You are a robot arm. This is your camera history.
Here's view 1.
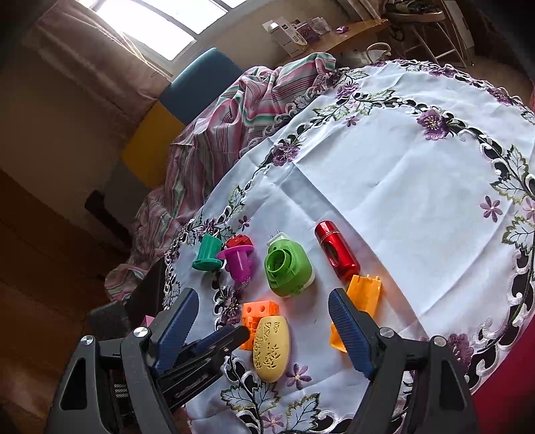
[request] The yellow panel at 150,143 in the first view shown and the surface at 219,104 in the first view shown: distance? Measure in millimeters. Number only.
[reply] 523
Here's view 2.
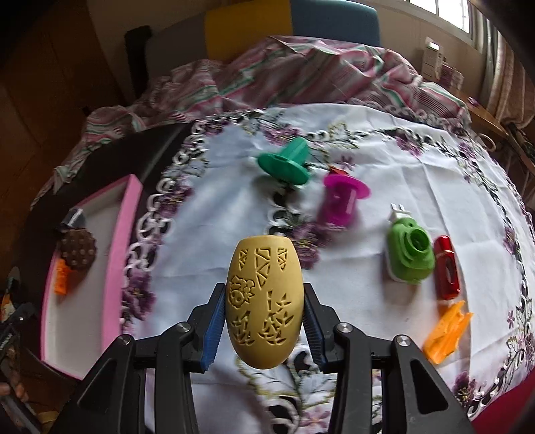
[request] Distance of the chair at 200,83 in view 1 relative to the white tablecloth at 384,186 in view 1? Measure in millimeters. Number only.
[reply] 921
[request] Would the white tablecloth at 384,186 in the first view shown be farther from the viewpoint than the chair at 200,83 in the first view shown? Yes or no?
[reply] no
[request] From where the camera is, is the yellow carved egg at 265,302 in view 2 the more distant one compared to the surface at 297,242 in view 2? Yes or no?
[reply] no
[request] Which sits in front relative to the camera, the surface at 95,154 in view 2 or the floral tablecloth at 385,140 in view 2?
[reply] floral tablecloth at 385,140 in view 2
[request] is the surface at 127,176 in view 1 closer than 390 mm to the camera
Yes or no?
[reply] no
